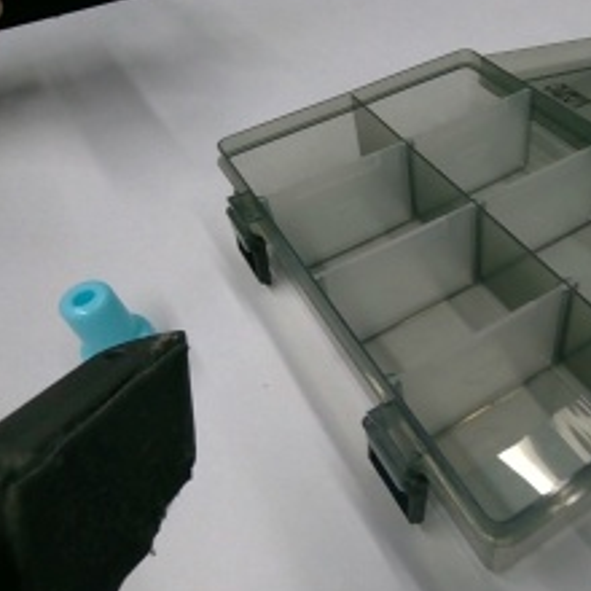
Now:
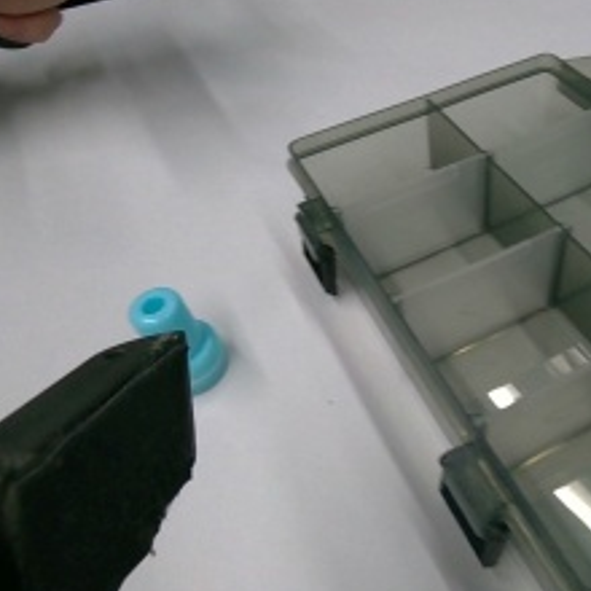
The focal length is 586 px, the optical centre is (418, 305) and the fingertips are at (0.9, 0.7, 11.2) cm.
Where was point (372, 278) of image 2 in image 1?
[300, 263]
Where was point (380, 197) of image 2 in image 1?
[305, 186]
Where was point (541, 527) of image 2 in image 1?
[451, 471]
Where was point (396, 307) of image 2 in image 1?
[319, 286]
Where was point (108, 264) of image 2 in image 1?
[45, 270]
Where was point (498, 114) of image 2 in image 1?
[423, 107]
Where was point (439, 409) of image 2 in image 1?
[363, 379]
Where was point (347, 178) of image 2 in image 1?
[278, 173]
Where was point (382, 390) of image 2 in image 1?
[316, 371]
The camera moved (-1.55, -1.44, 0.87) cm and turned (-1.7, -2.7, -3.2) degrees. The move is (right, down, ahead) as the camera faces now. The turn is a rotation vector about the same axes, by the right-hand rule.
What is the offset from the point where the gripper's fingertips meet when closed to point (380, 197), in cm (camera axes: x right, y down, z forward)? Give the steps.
Match in image 1: (305, 186)
Lens distortion: small
Without the rotation = (305, 186) rotated by (1.7, 2.7, 3.2) degrees = (340, 163)
Shift in x = 340 - 380 = -40 px
Pixels from centre = 340 - 418 = -78 px
Depth = (focal length × move right - pixels from centre × move ahead) / shift = (586 × (-1.55) - (-78) × 0.87) / (-40) = (-908.3 - (-67.86)) / (-40) = -840.44 / (-40) = 21.0 cm
Right of the camera = (x - centre x) × depth / focal length = (380 - 418) × 21.0 / 586 = -1.4 cm
Down from the camera = (y - centre y) × depth / focal length = (197 - 305) × 21.0 / 586 = -3.9 cm
Offset = (right, down, depth) - fingertips = (-1.4, -3.9, 21.0) - (0.9, 0.7, 11.2) = (-2.3, -4.6, 9.8) cm
Between the fingers? no
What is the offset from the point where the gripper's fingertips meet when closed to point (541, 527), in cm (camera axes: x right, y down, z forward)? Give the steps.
Match in image 1: (451, 471)
Lens distortion: small
Without the rotation = (451, 471) rotated by (1.7, 2.7, 3.2) degrees = (470, 455)
Shift in y = 455 - 527 = -72 px
Pixels from centre = 455 - 305 = 150 px
Depth = (focal length × move down - pixels from centre × move ahead) / shift = (586 × (-1.44) - 150 × 0.87) / (-72) = (-843.84 - 130.5) / (-72) = -974.34 / (-72) = 13.5 cm
Right of the camera = (x - centre x) × depth / focal length = (541 - 418) × 13.5 / 586 = 2.8 cm
Down from the camera = (y - centre y) × depth / focal length = (527 - 305) × 13.5 / 586 = 5.1 cm
Offset = (right, down, depth) - fingertips = (2.8, 5.1, 13.5) - (0.9, 0.7, 11.2) = (1.9, 4.4, 2.3) cm
Between the fingers? no
